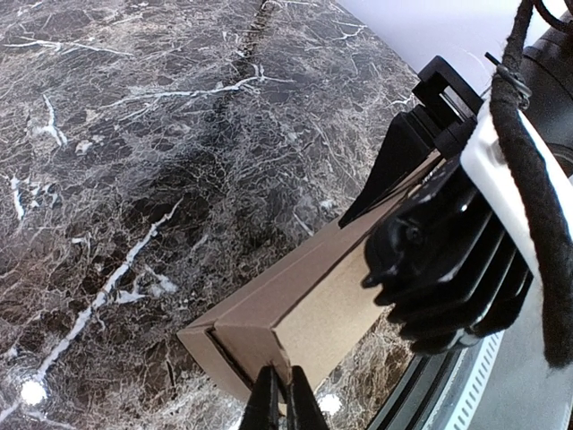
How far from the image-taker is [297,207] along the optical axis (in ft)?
0.901

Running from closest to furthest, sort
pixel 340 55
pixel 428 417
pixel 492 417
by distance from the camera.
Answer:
pixel 428 417 → pixel 492 417 → pixel 340 55

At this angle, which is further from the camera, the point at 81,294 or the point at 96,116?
the point at 96,116

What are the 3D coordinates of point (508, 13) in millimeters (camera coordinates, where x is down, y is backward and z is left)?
(-405, -400, -460)

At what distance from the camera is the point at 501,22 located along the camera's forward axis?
421mm

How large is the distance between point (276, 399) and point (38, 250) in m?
0.196

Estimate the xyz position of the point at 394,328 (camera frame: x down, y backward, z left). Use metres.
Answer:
(0.104, -0.259, -0.108)

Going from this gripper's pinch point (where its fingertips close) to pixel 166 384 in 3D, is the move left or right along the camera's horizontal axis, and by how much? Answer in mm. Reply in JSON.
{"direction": "left", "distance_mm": 76}

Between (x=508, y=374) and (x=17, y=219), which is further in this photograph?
(x=508, y=374)

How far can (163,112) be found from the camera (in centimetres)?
26.1

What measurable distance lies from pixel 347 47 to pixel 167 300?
1.573 feet

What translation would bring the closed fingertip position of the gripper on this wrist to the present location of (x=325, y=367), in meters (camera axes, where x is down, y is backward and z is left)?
(0.003, -0.014, -0.015)

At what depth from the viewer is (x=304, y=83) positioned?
0.364 metres

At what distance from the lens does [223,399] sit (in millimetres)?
182

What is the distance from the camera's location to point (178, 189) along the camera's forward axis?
236 millimetres

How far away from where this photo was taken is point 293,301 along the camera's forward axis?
0.096 meters

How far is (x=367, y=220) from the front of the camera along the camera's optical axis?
137 millimetres

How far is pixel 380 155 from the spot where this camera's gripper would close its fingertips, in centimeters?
10.0

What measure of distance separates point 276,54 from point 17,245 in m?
0.364

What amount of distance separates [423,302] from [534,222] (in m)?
0.025

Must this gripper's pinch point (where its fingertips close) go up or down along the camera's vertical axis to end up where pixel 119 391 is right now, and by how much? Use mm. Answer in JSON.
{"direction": "down", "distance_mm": 59}

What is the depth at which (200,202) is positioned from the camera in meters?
0.239

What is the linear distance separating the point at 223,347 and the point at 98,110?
0.237 metres

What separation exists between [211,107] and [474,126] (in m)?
0.247

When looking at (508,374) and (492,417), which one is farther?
(508,374)

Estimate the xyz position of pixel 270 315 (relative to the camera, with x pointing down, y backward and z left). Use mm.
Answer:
(32, -95, 2)

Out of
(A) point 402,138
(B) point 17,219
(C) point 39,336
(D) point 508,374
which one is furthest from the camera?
(D) point 508,374
